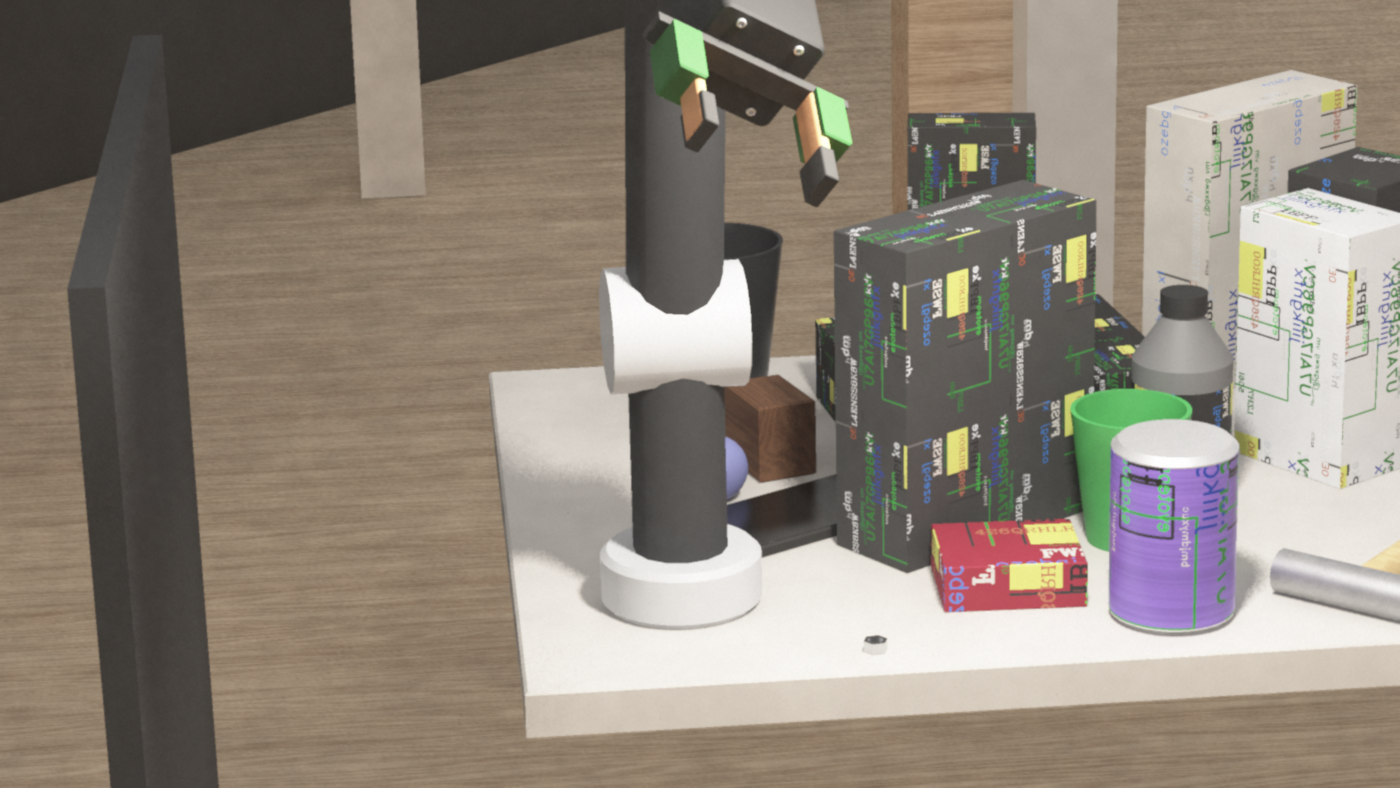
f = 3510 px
Query: Distance from the box near (1319, 337) to the block near (772, 427)?
Result: about 0.36 m
Query: Please give distance of the spot at (43, 458) from the can near (1173, 526).
Result: about 2.65 m
Query: Which one is closer up, the spot at (1072, 397) or the spot at (218, 475)?
Result: the spot at (1072, 397)
Query: For this photo, is the box near (1319, 337) or the spot at (43, 458) closer to the camera?
Result: the box near (1319, 337)
Query: 1 m — is the spot at (1382, 580) closer than that to the camera? Reply YES or NO.
Result: NO
Query: Could you estimate how far the block near (772, 427) is from the camera?
Result: about 2.28 m
Query: Please determine how far apart the spot at (927, 765) and the spot at (218, 475) are.
Result: about 1.21 m
Query: Which of these is closer to the viewer: the spot at (1055, 66) or the can near (1173, 526)?
Result: the can near (1173, 526)
